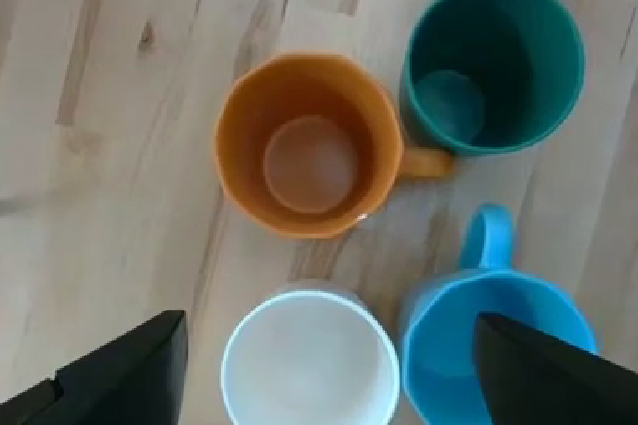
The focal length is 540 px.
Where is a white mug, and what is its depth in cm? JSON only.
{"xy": [312, 377], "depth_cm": 32.6}
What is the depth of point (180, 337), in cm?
10.0
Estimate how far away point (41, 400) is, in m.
0.069
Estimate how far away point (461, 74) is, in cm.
33.8
